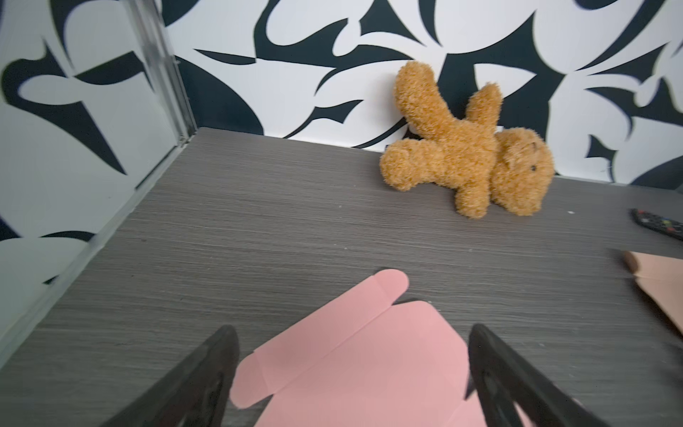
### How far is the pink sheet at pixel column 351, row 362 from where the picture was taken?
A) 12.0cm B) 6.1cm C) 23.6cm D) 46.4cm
C) 23.6cm

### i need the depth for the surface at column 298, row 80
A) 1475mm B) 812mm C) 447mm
C) 447mm

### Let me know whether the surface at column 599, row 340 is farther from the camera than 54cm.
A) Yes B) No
B) No

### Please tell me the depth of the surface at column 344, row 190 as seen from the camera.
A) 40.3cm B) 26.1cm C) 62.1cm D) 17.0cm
A) 40.3cm

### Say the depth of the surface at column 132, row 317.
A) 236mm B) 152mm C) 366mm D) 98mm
A) 236mm

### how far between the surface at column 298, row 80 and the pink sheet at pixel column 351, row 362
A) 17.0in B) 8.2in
A) 17.0in

